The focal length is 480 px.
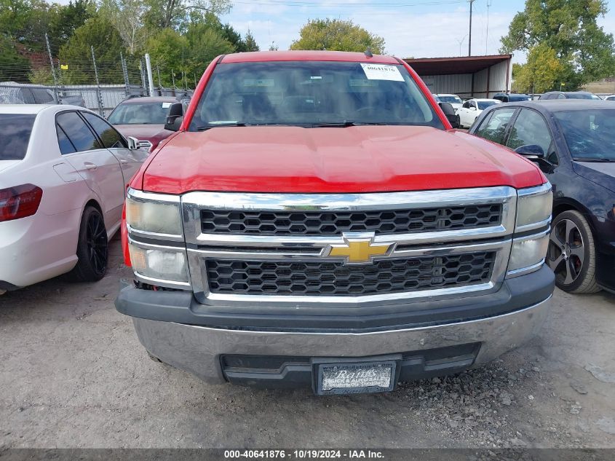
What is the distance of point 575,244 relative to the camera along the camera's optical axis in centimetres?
419

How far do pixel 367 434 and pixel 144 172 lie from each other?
5.70 feet

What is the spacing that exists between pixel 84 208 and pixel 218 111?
179 centimetres

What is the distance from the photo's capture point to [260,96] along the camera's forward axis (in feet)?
11.4

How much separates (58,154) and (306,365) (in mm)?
3202

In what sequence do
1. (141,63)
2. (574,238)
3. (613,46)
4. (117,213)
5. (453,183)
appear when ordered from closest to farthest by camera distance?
(453,183)
(574,238)
(117,213)
(141,63)
(613,46)

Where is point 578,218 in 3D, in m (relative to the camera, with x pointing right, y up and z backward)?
(2.31, 0.11, -4.06)

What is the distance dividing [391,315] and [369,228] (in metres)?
0.40

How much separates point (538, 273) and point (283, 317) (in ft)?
4.30

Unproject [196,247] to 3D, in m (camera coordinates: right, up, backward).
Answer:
(-0.48, -0.07, -2.09)

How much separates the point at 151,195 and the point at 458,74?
136ft

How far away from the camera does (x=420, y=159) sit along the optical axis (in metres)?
2.30

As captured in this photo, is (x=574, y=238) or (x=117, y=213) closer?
(x=574, y=238)

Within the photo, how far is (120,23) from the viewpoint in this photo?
161ft

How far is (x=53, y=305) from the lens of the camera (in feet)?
13.4

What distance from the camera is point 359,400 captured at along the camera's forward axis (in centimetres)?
277

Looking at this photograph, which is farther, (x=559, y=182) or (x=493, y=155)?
(x=559, y=182)

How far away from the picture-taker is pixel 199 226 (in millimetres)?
2061

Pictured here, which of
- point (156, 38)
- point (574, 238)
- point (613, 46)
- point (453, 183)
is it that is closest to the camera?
point (453, 183)

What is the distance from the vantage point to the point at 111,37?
50500 millimetres

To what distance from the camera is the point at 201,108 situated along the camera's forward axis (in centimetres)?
345

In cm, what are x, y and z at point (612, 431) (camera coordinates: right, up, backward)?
(160, -106, -250)

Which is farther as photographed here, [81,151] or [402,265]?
[81,151]
